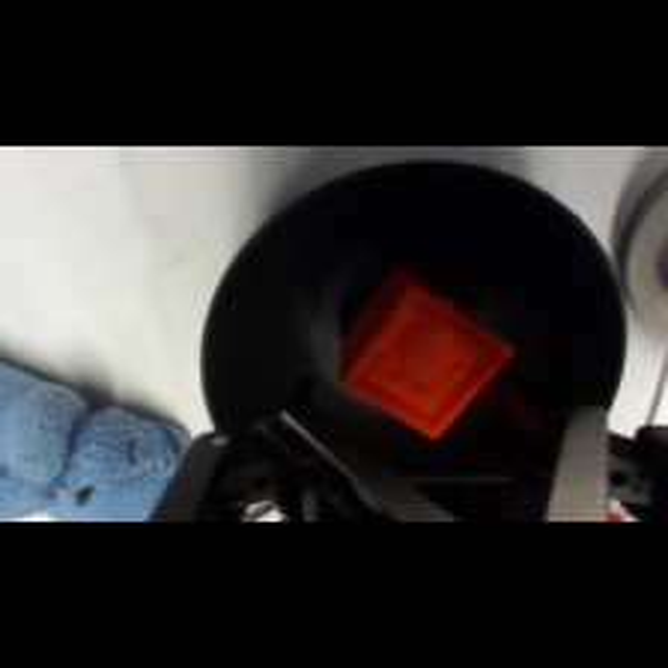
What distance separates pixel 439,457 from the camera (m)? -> approximately 0.199 m
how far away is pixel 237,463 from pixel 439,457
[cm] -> approximately 13.4 cm
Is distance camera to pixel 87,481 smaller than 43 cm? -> yes
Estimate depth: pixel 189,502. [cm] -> approximately 8.0 cm
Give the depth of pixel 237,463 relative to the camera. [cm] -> approximately 10.0 cm
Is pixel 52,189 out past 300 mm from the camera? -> no
